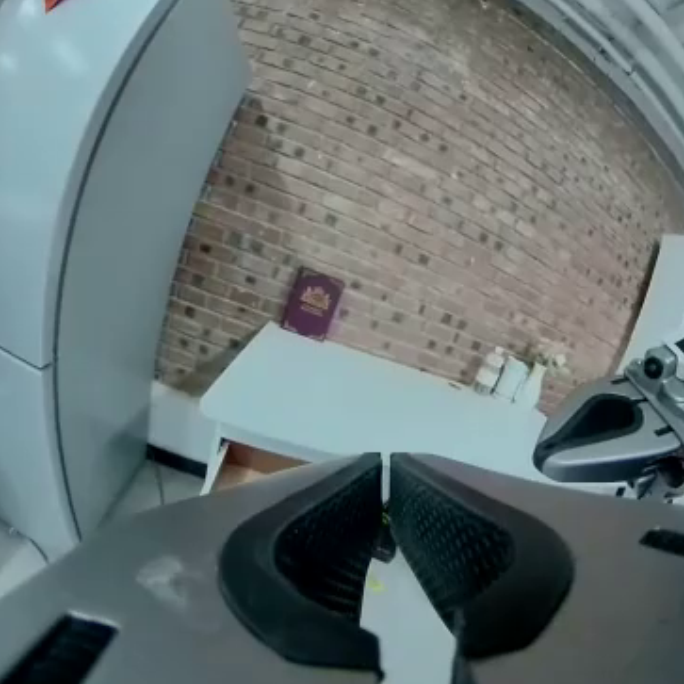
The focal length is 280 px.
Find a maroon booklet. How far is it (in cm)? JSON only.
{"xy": [311, 304], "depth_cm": 92.6}
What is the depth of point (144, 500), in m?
0.732
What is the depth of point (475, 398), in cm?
102.6
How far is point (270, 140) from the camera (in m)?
0.825
